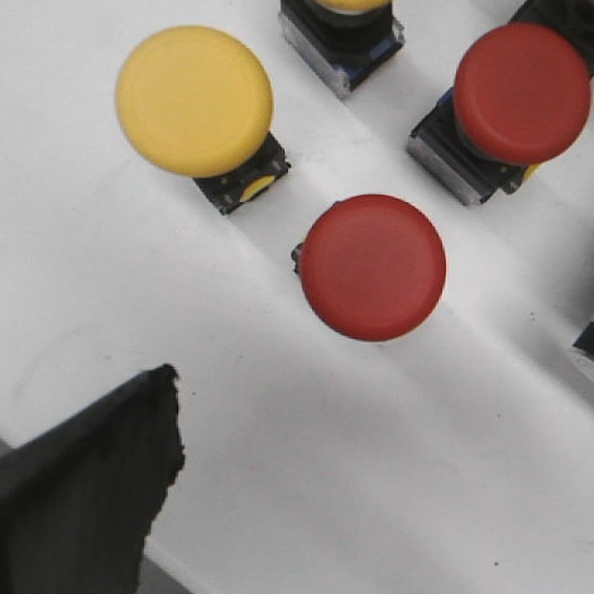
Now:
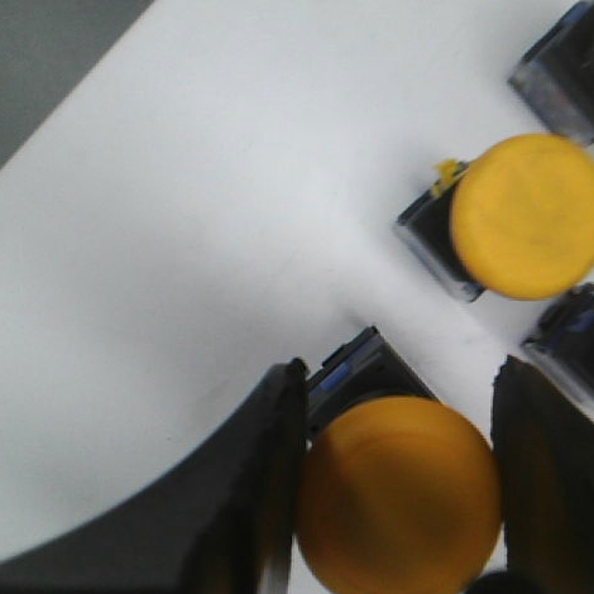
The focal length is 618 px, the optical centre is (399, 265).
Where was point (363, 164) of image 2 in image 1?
out of view
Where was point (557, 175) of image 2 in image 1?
out of view
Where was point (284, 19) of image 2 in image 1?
out of view
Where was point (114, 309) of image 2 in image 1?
[26, 89]
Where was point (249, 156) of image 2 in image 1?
out of view
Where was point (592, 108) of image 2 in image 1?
out of view
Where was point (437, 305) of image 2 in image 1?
[325, 106]
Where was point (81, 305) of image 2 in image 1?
out of view
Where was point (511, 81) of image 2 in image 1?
out of view
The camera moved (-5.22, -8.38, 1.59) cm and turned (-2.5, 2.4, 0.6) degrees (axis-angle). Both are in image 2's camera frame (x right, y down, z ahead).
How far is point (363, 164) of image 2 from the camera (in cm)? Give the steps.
Match in image 1: out of view, so can't triangulate
Depth: about 21.0 cm
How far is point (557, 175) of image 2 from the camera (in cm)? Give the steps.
Match in image 1: out of view, so can't triangulate
Depth: about 14.2 cm
